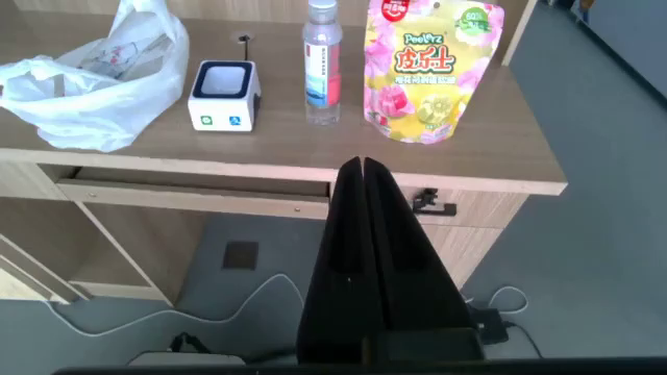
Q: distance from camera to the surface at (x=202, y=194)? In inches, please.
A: 23.4 inches
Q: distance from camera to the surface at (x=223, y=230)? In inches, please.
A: 46.6 inches
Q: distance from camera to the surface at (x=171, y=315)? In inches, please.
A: 39.9 inches
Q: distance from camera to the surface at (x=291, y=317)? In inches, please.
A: 40.4 inches
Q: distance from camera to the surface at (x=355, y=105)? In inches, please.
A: 23.3 inches
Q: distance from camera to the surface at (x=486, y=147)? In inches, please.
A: 21.3 inches
